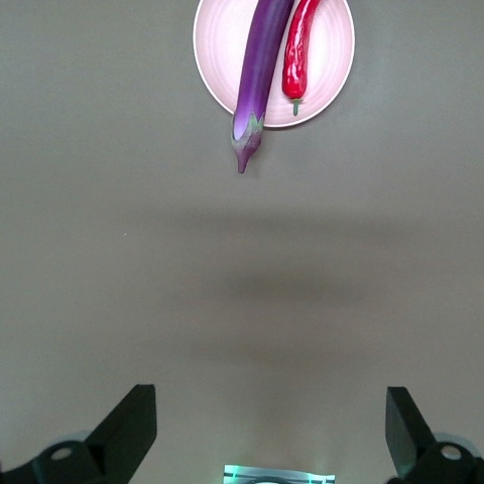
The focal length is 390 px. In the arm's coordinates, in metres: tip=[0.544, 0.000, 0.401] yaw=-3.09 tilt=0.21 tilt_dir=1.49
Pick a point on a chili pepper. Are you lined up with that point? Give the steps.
Chili pepper: at (295, 63)
Spot straight below the gripper: (297, 205)
Error right in the picture ≈ 0.003 m
Error up in the picture ≈ 0.182 m
Picture right, in the arm's axes = (cos(yaw), sin(yaw)) = (cos(-3.09), sin(-3.09)) = (-0.999, -0.052)
Picture up, in the arm's axes = (-sin(yaw), cos(yaw)) = (0.052, -0.999)
Move = error right × picture right + error up × picture up = 0.003 × (-0.999, -0.052) + 0.182 × (0.052, -0.999) = (0.006, -0.182) m
Goal = tip + move = (0.544, 0.000) + (0.006, -0.182) = (0.550, -0.182) m
Distance to move = √(0.006² + (-0.182)²) = 0.182 m
Lined up (within 0.02 m)? 0.182 ≥ 0.02, so no
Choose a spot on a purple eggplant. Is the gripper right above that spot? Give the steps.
Purple eggplant: at (270, 17)
Spot straight below the gripper: (297, 205)
Error right in the picture ≈ -0.024 m
Error up in the picture ≈ 0.230 m
Picture right, in the arm's axes = (cos(yaw), sin(yaw)) = (cos(-3.09), sin(-3.09)) = (-0.999, -0.052)
Picture up, in the arm's axes = (-sin(yaw), cos(yaw)) = (0.052, -0.999)
Move = error right × picture right + error up × picture up = -0.024 × (-0.999, -0.052) + 0.230 × (0.052, -0.999) = (0.036, -0.229) m
Goal = tip + move = (0.544, 0.000) + (0.036, -0.229) = (0.580, -0.229) m
Distance to move = √(0.036² + (-0.229)²) = 0.232 m
Lined up (within 0.02 m)? 0.232 ≥ 0.02, so no
